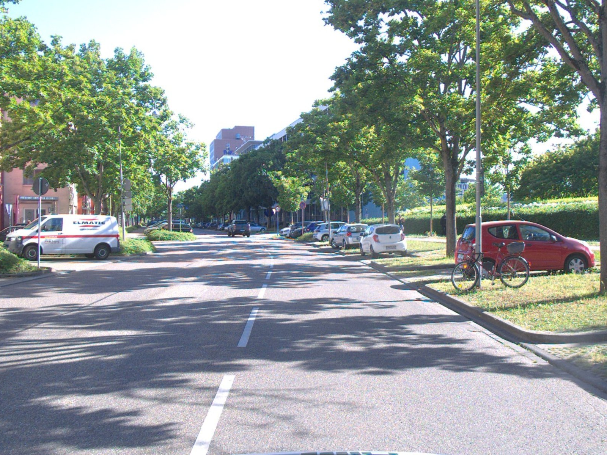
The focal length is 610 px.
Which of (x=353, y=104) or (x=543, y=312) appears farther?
(x=353, y=104)

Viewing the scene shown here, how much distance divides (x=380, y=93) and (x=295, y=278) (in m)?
8.67

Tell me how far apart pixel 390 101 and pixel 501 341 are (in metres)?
13.1

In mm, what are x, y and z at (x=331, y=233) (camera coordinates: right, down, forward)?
(2051, 420, 44905)

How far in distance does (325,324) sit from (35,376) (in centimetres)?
436

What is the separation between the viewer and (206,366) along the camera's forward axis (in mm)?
6708

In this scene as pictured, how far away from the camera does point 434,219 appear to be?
164ft

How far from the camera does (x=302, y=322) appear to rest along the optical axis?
9.68 metres

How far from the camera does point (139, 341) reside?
8.28 meters

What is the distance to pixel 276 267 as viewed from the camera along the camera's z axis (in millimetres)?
21557

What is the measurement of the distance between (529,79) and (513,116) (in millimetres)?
6348

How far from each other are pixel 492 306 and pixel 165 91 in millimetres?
28490

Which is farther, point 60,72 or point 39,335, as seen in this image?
point 60,72

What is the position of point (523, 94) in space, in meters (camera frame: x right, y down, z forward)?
(6.80, -3.92, 18.77)

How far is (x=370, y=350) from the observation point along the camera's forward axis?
24.9 ft

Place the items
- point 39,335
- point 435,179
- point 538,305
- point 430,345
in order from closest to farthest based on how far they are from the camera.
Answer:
point 430,345 → point 39,335 → point 538,305 → point 435,179

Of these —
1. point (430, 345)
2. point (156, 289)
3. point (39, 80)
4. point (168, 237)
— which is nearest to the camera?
point (430, 345)

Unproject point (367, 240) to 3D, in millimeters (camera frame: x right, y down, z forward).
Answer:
(3047, 565, 28910)

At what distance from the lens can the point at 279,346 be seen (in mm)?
7779

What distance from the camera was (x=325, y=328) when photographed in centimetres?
911

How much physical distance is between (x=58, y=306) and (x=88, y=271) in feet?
32.9

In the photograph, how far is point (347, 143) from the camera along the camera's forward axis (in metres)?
31.1

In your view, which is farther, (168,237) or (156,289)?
(168,237)
